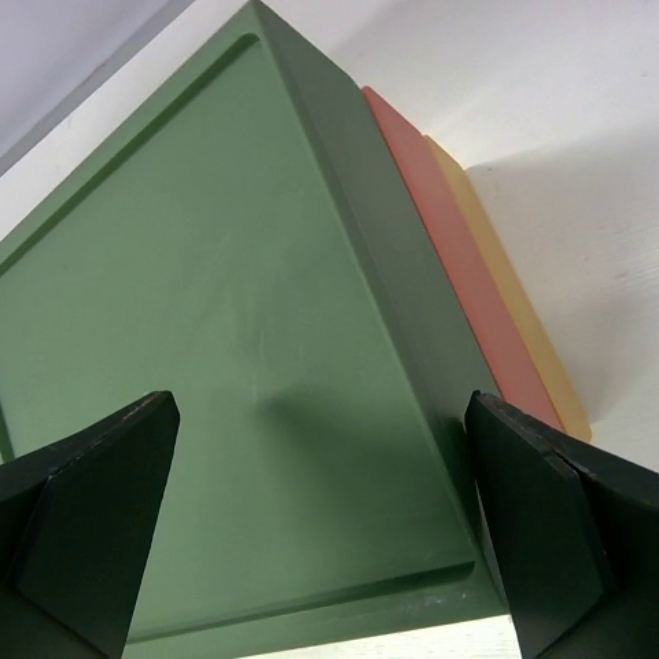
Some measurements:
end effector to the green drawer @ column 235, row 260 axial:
39 millimeters
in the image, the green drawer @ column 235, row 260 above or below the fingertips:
above
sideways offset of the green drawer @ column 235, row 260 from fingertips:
25 millimeters to the left
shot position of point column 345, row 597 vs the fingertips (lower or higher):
lower
